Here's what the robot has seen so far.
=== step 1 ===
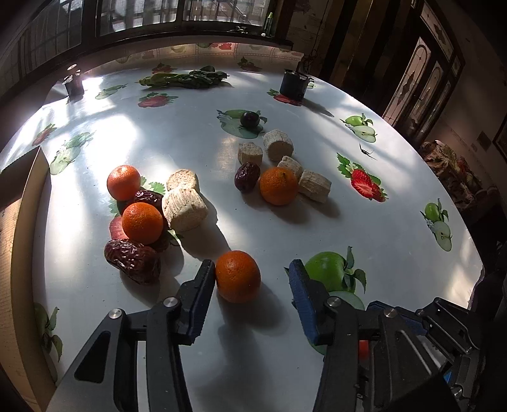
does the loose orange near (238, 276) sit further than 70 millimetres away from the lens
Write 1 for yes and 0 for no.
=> 1
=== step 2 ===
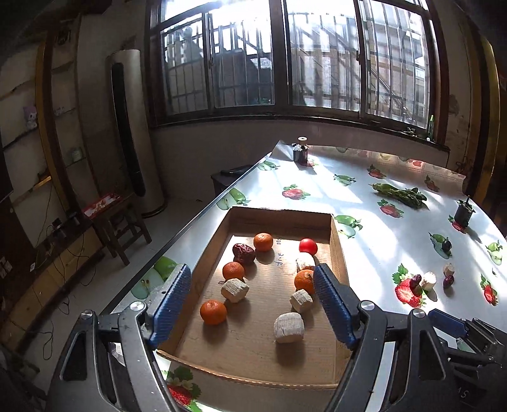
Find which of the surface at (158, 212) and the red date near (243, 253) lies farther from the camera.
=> I'd go with the surface at (158, 212).
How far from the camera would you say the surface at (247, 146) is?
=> Somewhere near 1490 millimetres.
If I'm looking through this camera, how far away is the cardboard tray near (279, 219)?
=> Approximately 377 millimetres.
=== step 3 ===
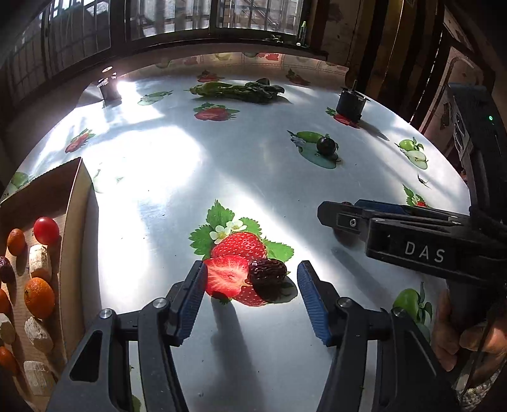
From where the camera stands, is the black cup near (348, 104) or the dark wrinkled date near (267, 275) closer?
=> The dark wrinkled date is nearer.
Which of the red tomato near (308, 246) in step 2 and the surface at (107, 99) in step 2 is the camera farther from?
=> the surface at (107, 99) in step 2
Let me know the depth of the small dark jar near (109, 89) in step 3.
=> It's 345 millimetres away.
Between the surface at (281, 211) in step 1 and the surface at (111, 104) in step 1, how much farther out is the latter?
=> It's 81 millimetres farther away.
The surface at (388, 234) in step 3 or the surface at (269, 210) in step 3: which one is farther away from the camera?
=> The surface at (269, 210) in step 3 is farther.
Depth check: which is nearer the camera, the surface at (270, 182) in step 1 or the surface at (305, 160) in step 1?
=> The surface at (270, 182) in step 1 is nearer the lens.
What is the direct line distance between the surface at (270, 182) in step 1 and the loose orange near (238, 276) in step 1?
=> It's about 88 millimetres.
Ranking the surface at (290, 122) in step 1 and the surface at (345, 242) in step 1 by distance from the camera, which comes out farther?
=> The surface at (290, 122) in step 1 is more distant.
